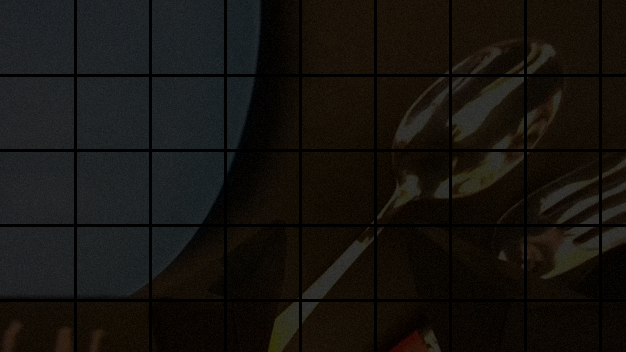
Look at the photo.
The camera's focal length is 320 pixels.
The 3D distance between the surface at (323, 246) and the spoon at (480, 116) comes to seven centimetres.
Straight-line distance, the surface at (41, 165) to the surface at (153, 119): seven centimetres.
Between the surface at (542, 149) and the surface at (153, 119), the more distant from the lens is the surface at (153, 119).
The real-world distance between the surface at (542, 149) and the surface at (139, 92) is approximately fifteen centimetres.
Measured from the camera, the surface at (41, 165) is sixteen centimetres away.
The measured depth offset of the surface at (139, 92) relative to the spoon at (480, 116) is four centimetres.
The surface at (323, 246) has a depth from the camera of twelve centimetres.
